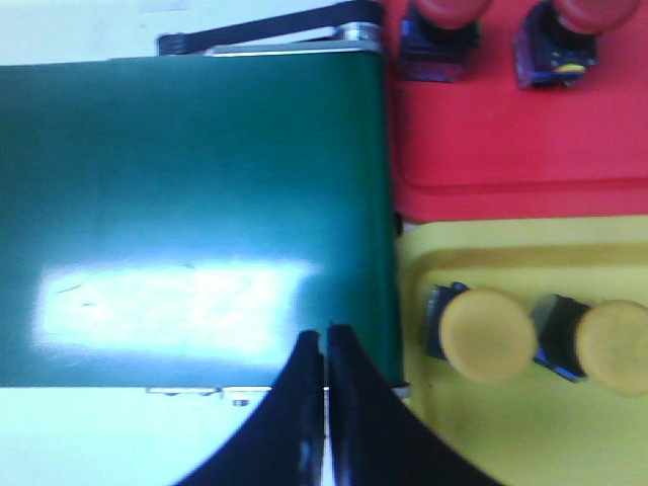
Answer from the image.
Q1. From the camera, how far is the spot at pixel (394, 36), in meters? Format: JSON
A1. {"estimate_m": 0.300}

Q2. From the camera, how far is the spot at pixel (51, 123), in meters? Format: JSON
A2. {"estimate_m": 0.231}

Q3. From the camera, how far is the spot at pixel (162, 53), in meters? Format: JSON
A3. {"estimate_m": 0.253}

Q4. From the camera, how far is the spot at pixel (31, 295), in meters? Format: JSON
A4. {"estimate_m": 0.222}

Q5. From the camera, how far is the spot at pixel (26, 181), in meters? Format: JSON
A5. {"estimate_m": 0.229}

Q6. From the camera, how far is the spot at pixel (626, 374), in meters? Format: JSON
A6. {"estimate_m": 0.199}

